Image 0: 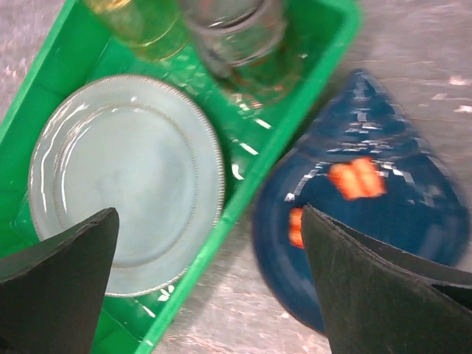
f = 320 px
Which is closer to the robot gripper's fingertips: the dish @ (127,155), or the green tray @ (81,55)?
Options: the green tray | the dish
the dish
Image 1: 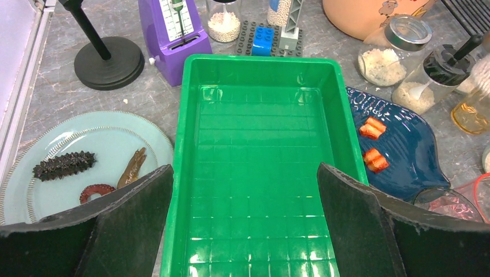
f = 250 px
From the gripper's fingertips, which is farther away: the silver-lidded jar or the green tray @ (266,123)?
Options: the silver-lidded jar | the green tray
the silver-lidded jar
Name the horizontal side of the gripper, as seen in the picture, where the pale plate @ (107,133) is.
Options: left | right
left
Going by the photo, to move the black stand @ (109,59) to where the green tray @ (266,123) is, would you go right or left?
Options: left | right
right
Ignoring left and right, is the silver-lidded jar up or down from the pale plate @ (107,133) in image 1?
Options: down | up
up
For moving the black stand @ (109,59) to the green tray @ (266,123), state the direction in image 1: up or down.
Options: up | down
down
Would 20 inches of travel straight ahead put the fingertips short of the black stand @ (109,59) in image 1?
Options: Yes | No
No
